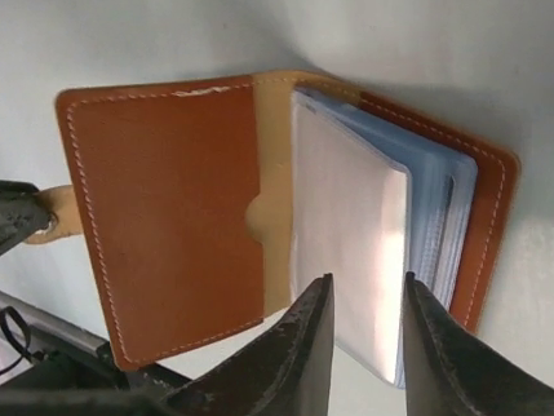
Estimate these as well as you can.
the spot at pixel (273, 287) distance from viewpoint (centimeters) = 22.4
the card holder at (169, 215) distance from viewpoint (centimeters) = 19.7
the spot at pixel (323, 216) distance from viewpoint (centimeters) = 19.2
